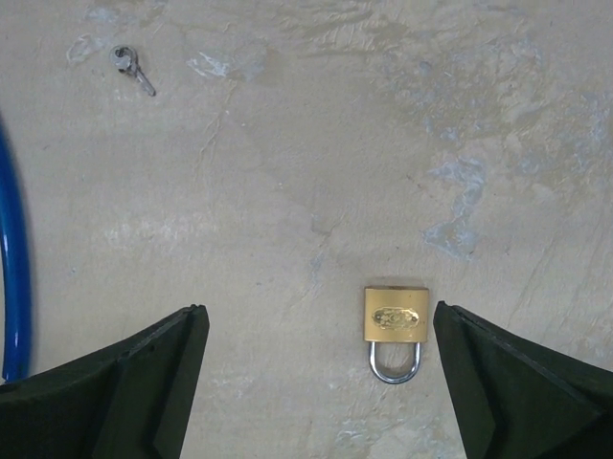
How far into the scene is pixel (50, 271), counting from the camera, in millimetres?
Roughly 265 millimetres
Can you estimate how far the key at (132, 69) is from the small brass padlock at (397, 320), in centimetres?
Roughly 21.4 centimetres
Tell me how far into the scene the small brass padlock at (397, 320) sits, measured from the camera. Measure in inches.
Roughly 9.2 inches
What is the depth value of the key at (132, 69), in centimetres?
Roughly 25.1 centimetres
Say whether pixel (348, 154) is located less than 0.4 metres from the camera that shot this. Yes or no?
Yes
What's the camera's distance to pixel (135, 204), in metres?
Roughly 0.257 metres
